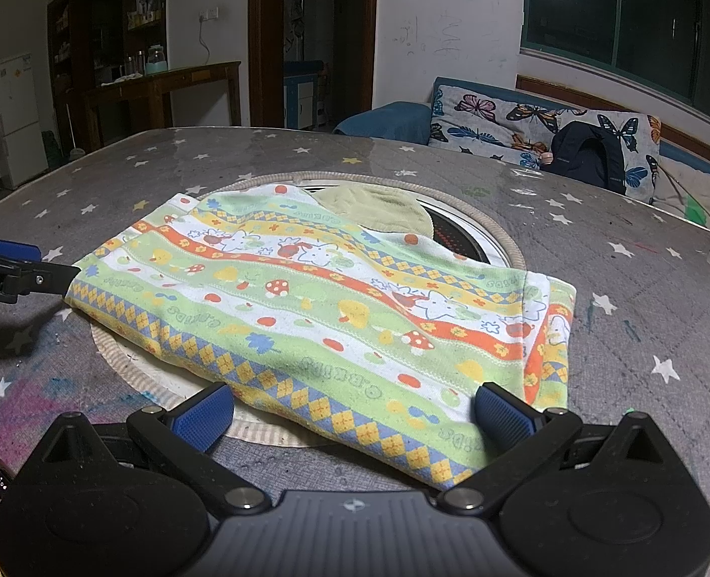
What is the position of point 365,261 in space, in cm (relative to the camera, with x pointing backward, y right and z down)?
(-21.9, 0.6, -1.6)

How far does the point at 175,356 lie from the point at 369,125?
1.26 metres

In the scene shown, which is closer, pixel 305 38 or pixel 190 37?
pixel 190 37

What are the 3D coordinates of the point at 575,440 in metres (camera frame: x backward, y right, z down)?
(-0.074, 0.054, 0.037)

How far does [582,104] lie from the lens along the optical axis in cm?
156.2

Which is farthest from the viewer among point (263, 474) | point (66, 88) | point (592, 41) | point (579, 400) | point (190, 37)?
point (66, 88)

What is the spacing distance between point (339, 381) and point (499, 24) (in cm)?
205.1

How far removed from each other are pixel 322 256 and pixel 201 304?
77 mm

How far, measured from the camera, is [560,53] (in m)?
1.78

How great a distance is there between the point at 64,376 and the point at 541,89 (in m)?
2.15

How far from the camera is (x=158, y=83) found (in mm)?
1556

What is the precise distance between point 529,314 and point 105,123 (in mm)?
4178

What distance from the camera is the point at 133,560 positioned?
0.04m

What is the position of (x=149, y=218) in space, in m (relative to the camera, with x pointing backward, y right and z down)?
(-0.279, -0.174, -0.060)

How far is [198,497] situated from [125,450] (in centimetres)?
3.7

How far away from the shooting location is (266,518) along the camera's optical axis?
5.1cm

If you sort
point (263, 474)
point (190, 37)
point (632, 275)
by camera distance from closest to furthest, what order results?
1. point (263, 474)
2. point (632, 275)
3. point (190, 37)

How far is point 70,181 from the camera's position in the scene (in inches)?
16.61

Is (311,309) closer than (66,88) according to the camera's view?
Yes

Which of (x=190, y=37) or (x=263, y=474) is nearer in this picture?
(x=263, y=474)

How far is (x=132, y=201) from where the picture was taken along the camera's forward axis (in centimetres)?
33.7

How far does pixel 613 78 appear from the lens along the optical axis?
1582 millimetres

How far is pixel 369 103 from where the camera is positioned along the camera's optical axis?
1.96 m
